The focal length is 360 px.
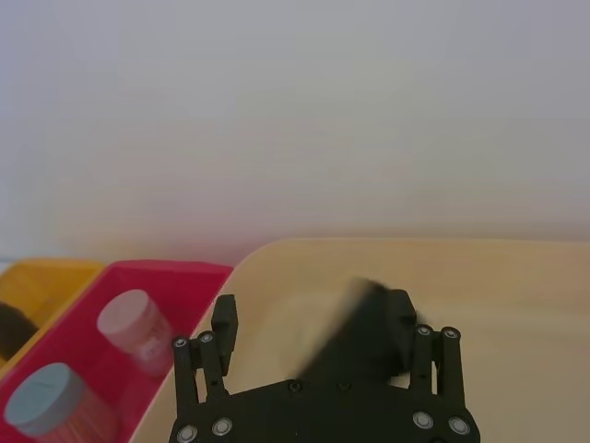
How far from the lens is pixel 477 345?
0.29m

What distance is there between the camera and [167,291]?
1.300 feet

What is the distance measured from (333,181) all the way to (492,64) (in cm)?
15.6

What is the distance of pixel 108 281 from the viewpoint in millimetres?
397

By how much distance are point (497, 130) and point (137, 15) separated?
296 mm

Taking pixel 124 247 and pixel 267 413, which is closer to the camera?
pixel 267 413

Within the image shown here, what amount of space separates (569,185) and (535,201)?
24mm

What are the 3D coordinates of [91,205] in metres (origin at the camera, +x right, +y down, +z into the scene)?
(-0.284, -0.022, 0.498)

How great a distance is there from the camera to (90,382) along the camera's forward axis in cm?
36.4

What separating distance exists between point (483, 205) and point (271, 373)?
9.22 inches

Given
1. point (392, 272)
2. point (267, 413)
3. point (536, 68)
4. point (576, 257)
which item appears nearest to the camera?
point (267, 413)

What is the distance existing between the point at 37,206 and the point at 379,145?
501 mm

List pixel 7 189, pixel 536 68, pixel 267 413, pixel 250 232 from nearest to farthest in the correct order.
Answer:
pixel 267 413, pixel 536 68, pixel 250 232, pixel 7 189

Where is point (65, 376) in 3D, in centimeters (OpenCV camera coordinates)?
(-17.7, 11.9, 27.5)

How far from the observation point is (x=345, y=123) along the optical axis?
11.52 inches

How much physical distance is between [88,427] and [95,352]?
0.356 ft

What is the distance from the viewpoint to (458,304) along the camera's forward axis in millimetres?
317

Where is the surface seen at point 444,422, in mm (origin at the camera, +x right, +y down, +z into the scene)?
(40, 55, 97)

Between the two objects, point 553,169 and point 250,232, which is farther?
point 250,232

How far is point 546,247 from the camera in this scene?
0.28 m

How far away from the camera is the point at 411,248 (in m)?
0.32

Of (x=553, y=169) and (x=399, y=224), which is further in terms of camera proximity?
(x=399, y=224)

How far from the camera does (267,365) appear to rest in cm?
33.6
